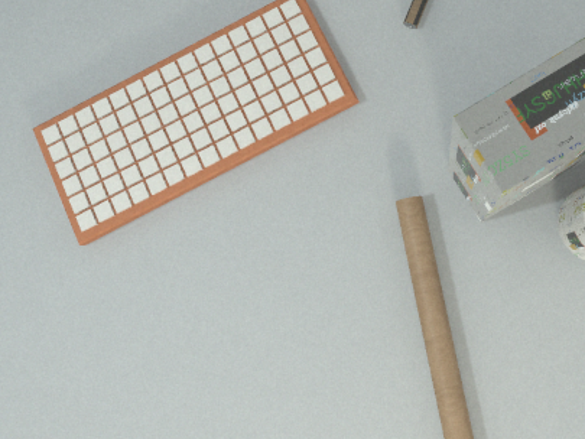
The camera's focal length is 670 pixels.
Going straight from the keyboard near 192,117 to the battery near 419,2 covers 24.4 cm.
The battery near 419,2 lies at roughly 61.5 cm from the camera.
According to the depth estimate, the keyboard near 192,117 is 65.0 cm from the camera.
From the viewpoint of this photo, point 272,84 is 63.9 cm away.
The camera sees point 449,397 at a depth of 56.8 cm.
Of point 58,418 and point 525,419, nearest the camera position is point 525,419.
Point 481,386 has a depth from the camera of 58.7 cm.
